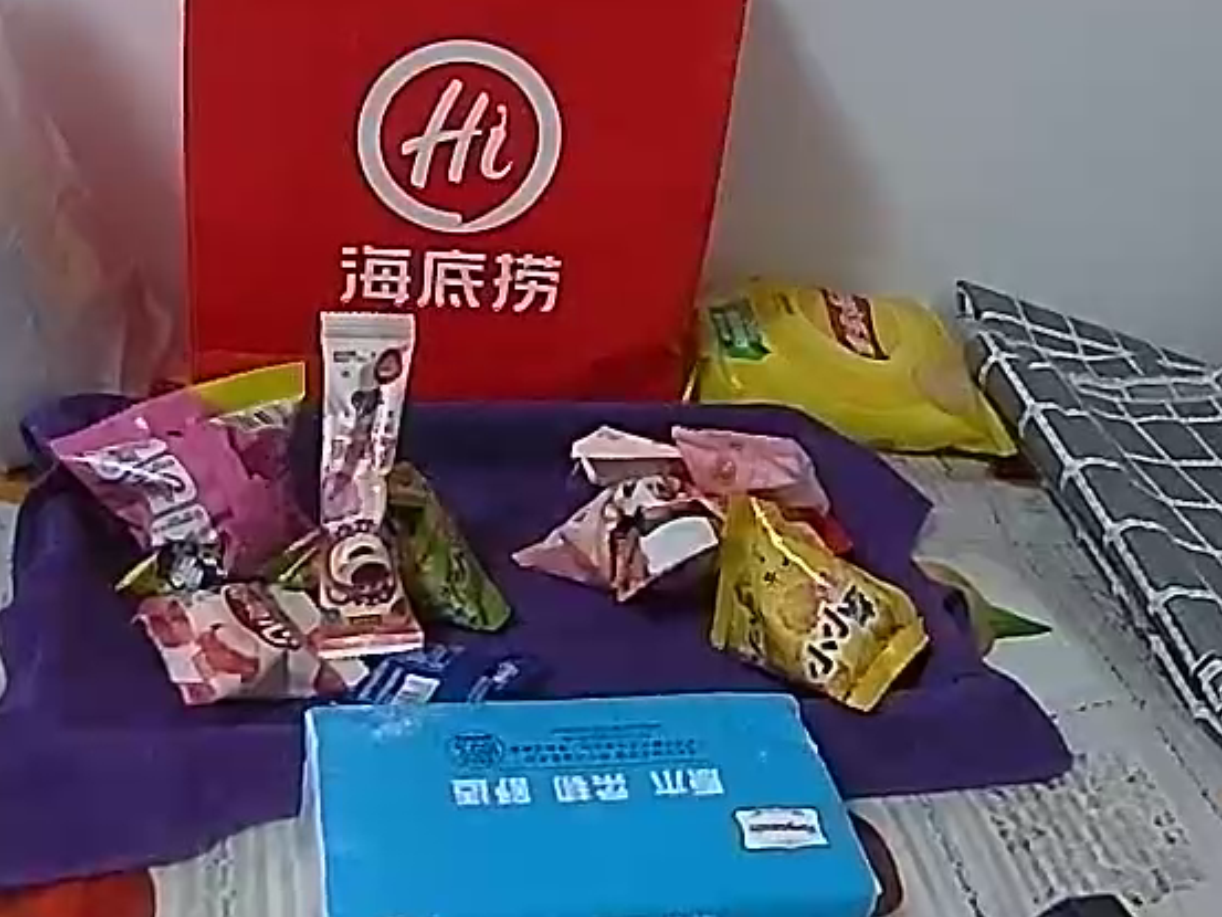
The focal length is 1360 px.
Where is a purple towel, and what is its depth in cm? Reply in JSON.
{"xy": [133, 756], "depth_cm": 40.8}
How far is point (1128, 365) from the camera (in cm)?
73.5
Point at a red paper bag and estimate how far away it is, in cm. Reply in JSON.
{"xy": [465, 113], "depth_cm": 54.1}
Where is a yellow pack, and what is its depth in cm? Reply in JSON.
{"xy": [840, 356], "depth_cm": 66.3}
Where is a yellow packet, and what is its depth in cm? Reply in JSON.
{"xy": [807, 622], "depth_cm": 46.7}
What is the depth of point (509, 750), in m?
0.388
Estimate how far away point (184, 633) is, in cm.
46.6
